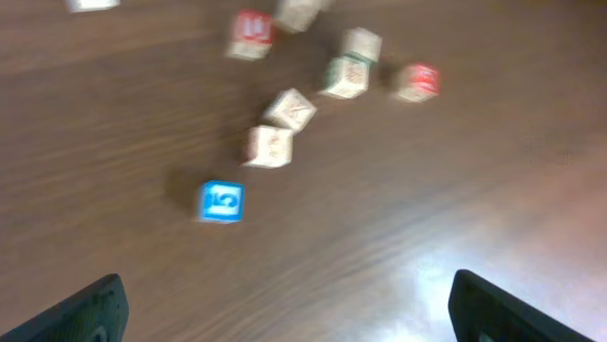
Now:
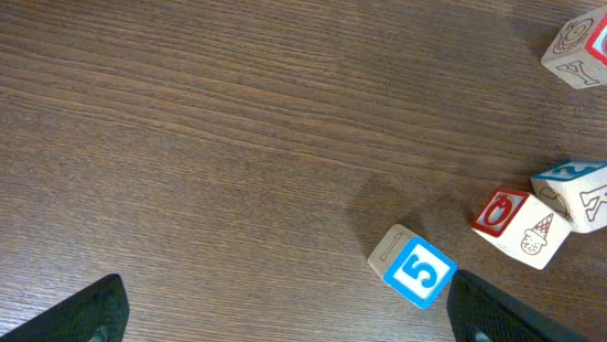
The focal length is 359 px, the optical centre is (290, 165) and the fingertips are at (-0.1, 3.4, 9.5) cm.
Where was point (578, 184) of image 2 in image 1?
[282, 107]
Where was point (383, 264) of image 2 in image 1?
[201, 210]
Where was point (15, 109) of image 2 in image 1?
out of view
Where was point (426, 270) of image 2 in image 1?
[228, 196]
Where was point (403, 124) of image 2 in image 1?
[170, 126]
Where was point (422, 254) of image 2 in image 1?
[220, 189]
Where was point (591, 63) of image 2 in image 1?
[251, 43]
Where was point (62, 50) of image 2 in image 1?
out of view
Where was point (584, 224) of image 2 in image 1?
[297, 126]
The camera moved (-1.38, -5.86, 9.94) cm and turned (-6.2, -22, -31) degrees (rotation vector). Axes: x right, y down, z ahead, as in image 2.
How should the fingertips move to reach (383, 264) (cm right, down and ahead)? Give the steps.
Same point in image 1: (201, 210)
Lens distortion: small
With the camera's turn undone = (201, 210) rotated by (6.2, 22, 31) degrees = (335, 157)
Shift in y = 157 - 264 = -107 px
Pixels from centre = 157 - 165 = -8 px
Depth = (focal length * move down - pixels from centre * move ahead) / shift = (359 * (-5.86) - (-8) * 9.94) / (-107) = (-2103.74 - (-79.52)) / (-107) = -2024.22 / (-107) = 18.9 cm
Right of the camera = (x - centre x) * depth / focal length = (383 - 290) * 18.9 / 359 = 4.9 cm
Down from the camera = (y - centre y) * depth / focal length = (264 - 165) * 18.9 / 359 = 5.2 cm
From the fingertips = (right, down, depth) - fingertips = (4.9, 5.2, 18.9) - (-0.1, 3.4, 9.5) = (5.0, 1.8, 9.4) cm
Between the fingers? no
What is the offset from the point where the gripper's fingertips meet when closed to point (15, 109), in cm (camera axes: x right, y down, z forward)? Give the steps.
Same point in image 1: out of view, so can't triangulate
Depth ~ 20.3 cm
Right of the camera ~ -15.8 cm
Down from the camera ~ -3.2 cm
From the fingertips = (right, down, depth) - fingertips = (-15.8, -3.2, 20.3) - (-0.1, 3.4, 9.5) = (-15.7, -6.6, 10.8) cm
Between the fingers? no
